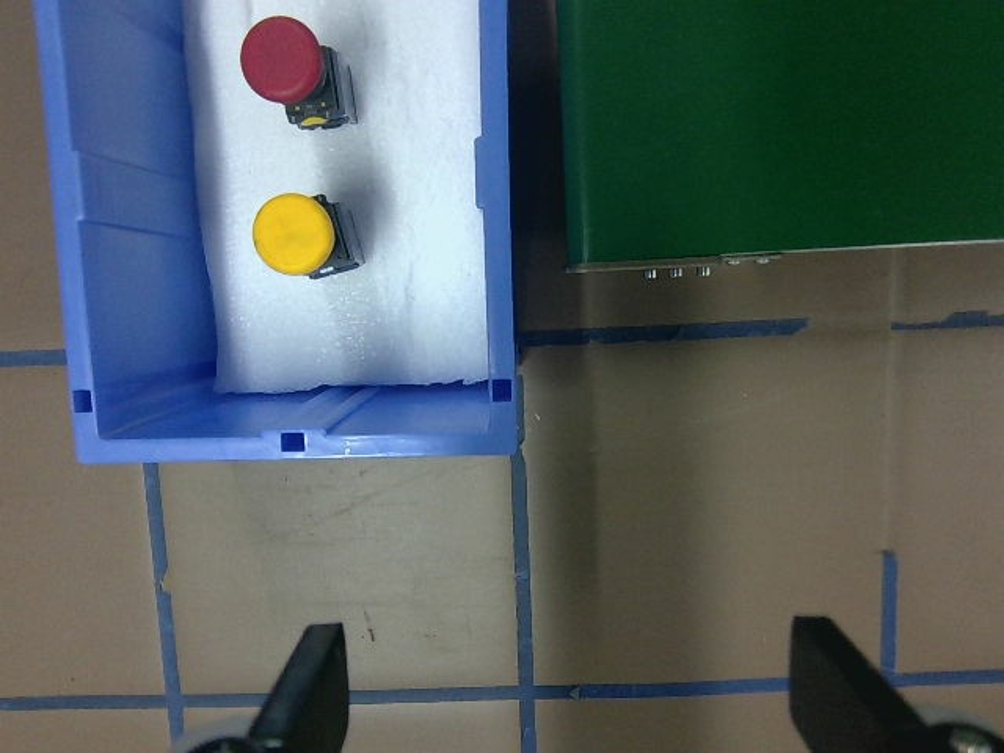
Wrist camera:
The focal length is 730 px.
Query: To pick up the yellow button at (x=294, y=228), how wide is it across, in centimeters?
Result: Close to 3.9 cm.
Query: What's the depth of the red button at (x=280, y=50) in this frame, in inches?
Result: 13.2 in from the camera.
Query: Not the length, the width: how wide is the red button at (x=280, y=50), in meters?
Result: Probably around 0.038 m.
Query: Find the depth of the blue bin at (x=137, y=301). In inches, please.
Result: Maybe 14.4 in.
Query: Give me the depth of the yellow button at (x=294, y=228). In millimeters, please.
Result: About 346 mm.
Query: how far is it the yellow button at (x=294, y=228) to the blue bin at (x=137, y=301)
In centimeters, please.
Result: About 9.3 cm, straight-line.
